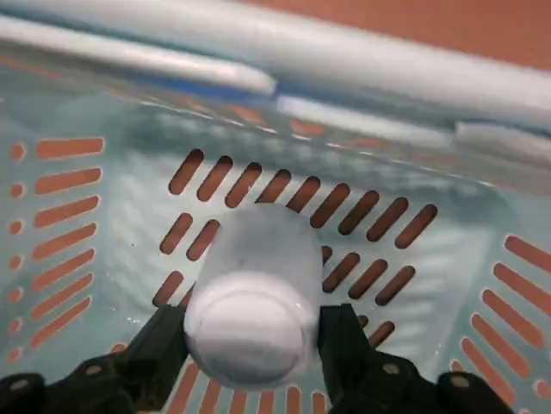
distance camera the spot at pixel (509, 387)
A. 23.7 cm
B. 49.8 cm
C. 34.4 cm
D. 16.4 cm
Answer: D.
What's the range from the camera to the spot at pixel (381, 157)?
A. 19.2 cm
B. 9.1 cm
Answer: A.
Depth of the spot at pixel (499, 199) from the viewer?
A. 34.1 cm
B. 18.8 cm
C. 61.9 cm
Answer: B.
